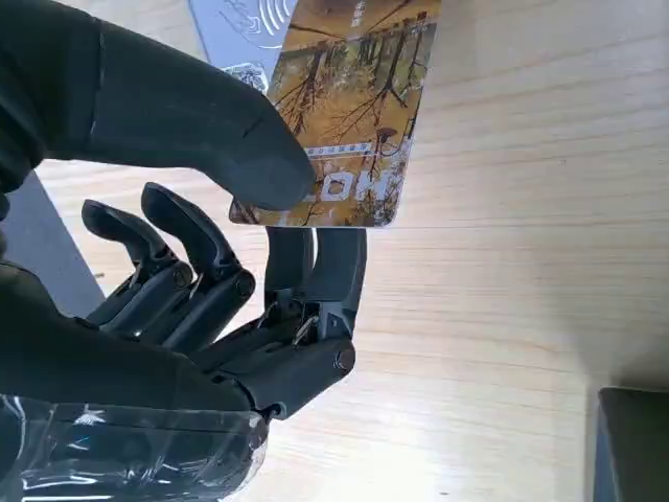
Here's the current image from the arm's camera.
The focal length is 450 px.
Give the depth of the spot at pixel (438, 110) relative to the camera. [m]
Its depth is about 0.20 m.
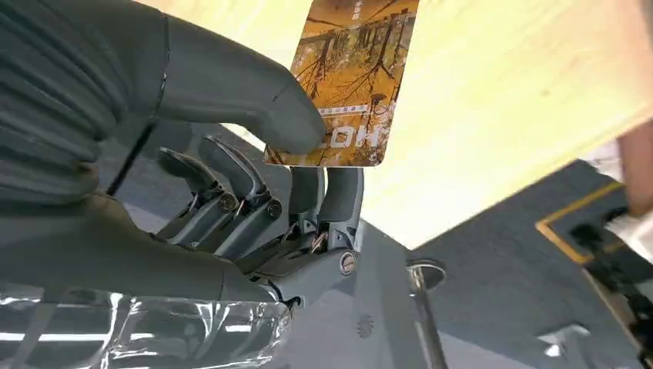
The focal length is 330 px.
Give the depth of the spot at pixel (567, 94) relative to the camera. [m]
Its depth is about 0.35 m.
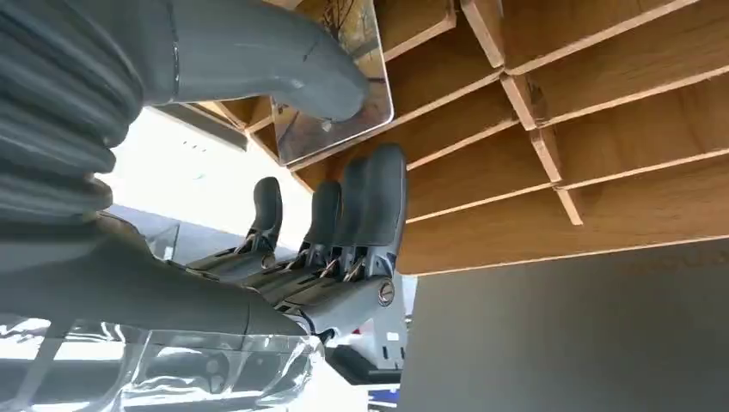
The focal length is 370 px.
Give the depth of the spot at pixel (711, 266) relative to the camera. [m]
Its depth is about 0.19 m.
